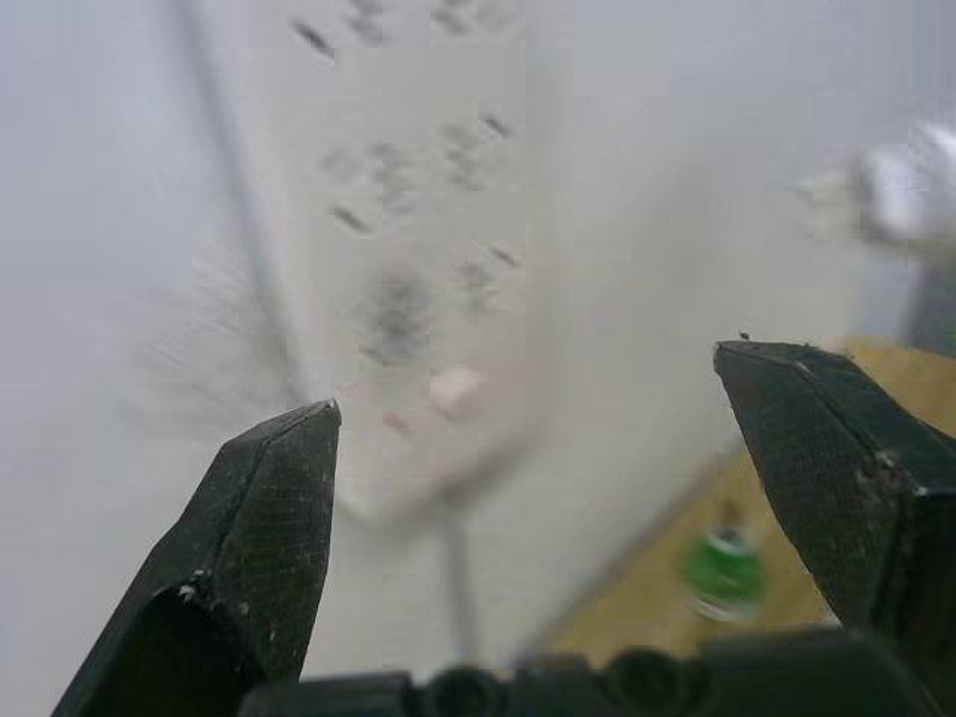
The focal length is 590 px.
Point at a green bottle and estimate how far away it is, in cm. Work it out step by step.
Position in the image: (725, 575)
Edges: (687, 560), (761, 560)
Apparent size = 761 − 687 = 74 px
Physical size ≈ 4.2 cm
Distance = focal length × physical size / apparent size = 590 × 4.2 / 74 = 33.5 cm
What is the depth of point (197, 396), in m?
0.17
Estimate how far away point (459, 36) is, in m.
0.20
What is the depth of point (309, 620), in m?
0.08
